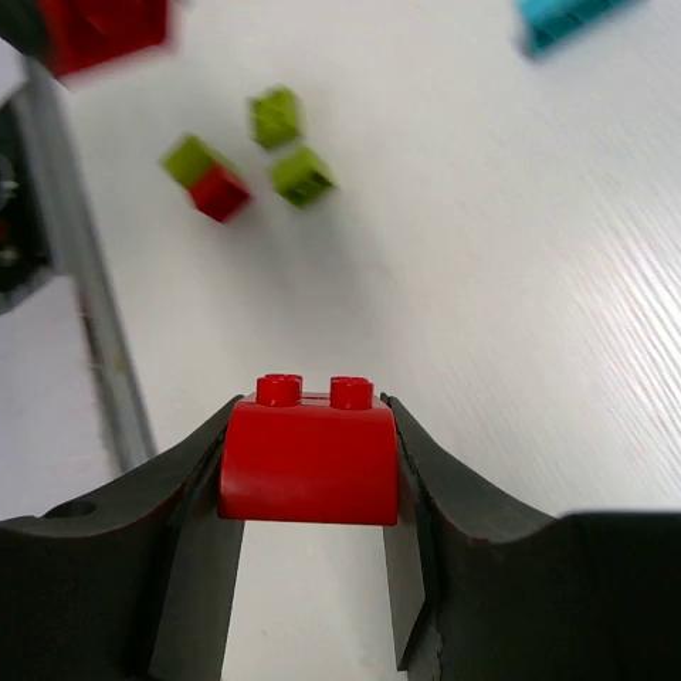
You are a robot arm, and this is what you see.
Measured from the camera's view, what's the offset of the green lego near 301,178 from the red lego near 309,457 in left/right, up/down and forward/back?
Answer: left 1.9 cm, then up 12.7 cm, then forward 24.9 cm
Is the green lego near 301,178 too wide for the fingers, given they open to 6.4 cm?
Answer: no
